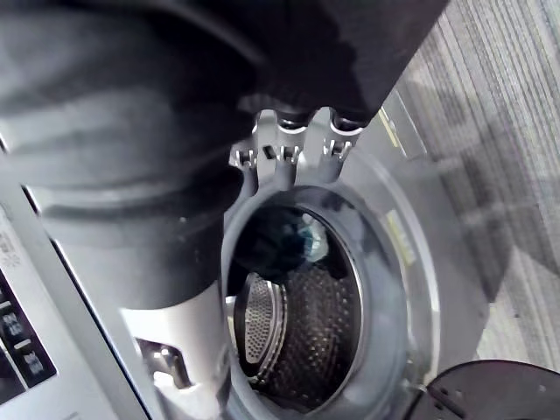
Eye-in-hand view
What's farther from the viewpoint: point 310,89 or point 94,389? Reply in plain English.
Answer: Of the pair point 310,89 and point 94,389, the one farther out is point 94,389.
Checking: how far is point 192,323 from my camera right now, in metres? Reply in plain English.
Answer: From the viewpoint of this photo, point 192,323 is 0.064 m away.
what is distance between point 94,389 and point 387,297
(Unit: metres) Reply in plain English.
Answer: In the real scene, point 94,389 and point 387,297 are separated by 0.388 m, point to point.
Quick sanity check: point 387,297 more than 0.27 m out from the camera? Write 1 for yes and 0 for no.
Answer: 1
